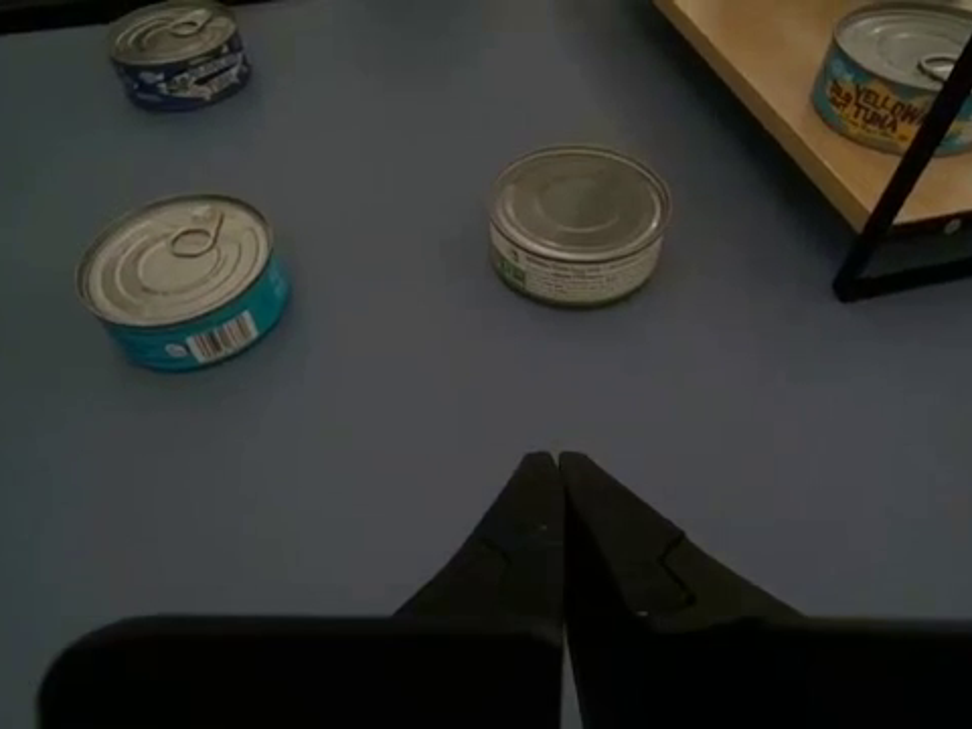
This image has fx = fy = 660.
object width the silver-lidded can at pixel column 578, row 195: 79 millimeters
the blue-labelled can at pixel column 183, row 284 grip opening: 78 millimeters
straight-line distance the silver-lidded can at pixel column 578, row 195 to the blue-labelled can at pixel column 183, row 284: 183 millimeters
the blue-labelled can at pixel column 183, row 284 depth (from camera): 286 millimeters
